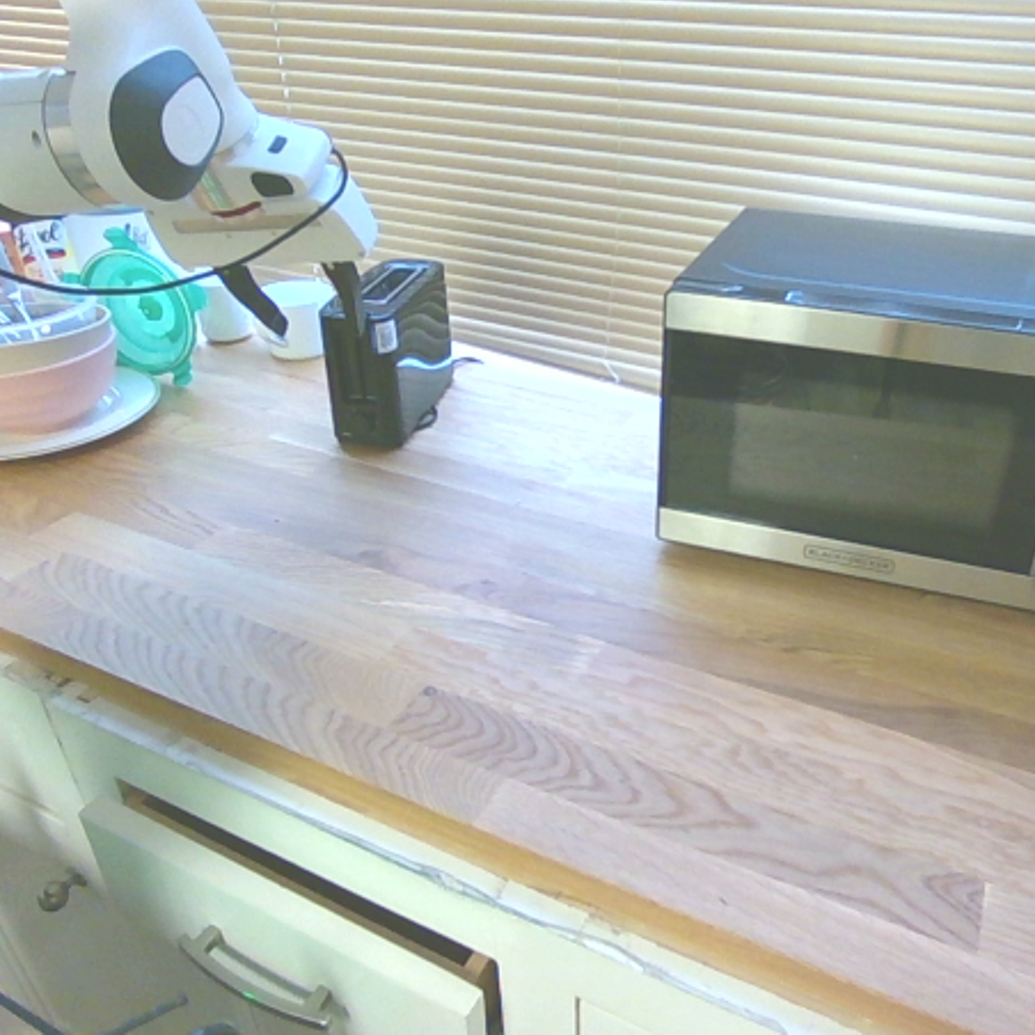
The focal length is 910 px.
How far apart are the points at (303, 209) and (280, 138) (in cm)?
5.7
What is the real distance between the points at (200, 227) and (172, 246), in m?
0.043
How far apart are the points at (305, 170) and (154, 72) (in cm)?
13.2
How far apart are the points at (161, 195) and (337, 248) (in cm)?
17.3
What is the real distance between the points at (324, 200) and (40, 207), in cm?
19.6
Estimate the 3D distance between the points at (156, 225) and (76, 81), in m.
0.220
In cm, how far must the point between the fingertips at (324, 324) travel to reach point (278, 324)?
4.4
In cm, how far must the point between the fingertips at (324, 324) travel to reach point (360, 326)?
4.9
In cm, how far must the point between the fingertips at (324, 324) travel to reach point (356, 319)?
5.0
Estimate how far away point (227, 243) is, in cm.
79.9
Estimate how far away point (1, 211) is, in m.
0.639
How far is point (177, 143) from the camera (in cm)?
61.1
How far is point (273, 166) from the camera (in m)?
0.707
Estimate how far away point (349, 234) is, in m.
0.762
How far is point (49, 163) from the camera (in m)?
0.599
